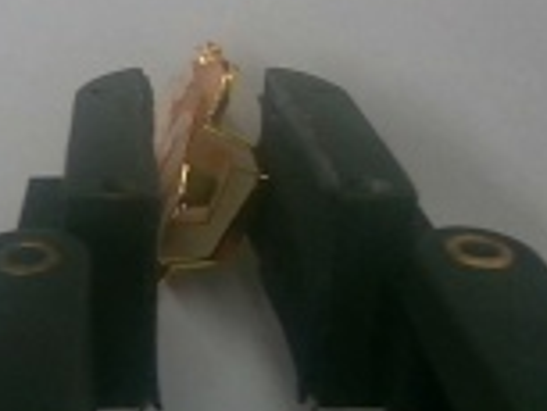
farther from camera: the surface at 187,291 or the surface at 119,201? Tell me briefly. Answer: The surface at 187,291.
If I drew a straight line from the surface at 513,66 to the surface at 187,291, how long would it be? Tell me briefly. Answer: Roughly 58 mm in a straight line.
Say how far the surface at 119,201 is from the surface at 502,176. Answer in a sentence. Answer: It's about 60 mm.
how far the surface at 302,377 from the surface at 198,91
Tell me briefly. Answer: 42 mm
Okay, how far behind the surface at 1,251 does the surface at 502,176 sit? Answer in a sentence. Answer: The surface at 502,176 is 43 mm farther back.
